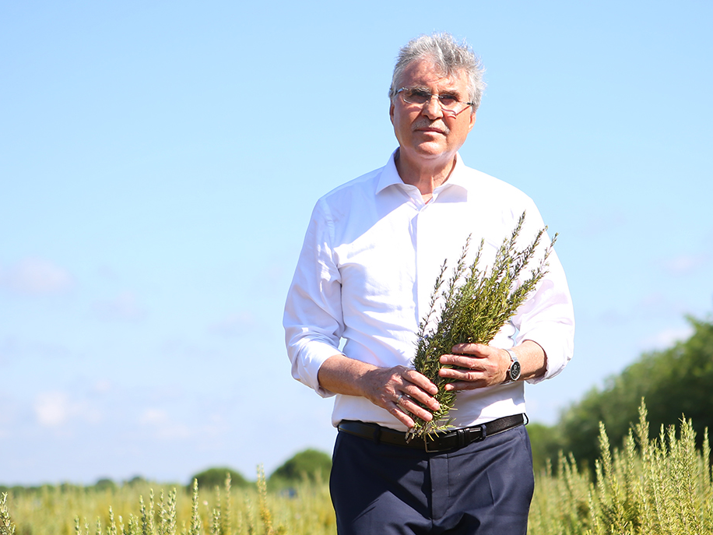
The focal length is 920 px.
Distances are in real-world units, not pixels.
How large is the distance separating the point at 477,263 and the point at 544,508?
12.9 feet

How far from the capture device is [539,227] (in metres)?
3.06

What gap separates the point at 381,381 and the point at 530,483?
614 millimetres

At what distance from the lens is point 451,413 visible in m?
2.73

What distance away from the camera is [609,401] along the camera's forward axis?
26.1 meters

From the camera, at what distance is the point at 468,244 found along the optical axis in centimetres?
294

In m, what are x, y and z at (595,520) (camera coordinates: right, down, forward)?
(1.00, 1.06, 3.74)

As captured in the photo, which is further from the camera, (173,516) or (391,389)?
(173,516)

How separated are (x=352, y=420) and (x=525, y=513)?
609mm

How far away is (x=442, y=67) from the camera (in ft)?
9.68

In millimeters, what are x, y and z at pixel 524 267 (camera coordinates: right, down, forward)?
(534, 0, 2891)

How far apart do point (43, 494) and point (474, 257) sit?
761cm

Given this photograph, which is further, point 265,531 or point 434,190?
point 265,531

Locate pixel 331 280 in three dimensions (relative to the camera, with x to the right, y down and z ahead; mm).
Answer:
(-81, 44, 3015)

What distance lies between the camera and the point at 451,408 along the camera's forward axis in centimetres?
268

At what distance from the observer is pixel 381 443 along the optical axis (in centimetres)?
276

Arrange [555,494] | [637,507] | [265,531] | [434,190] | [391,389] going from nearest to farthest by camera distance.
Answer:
[391,389] < [434,190] < [637,507] < [265,531] < [555,494]

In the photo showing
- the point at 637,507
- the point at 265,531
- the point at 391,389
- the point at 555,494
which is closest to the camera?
the point at 391,389

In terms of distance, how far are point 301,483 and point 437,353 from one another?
8.93 metres

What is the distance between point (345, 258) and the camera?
2980 mm

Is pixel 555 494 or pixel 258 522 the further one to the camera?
pixel 555 494

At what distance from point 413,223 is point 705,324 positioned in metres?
22.4

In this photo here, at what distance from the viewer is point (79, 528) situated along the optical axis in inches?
126
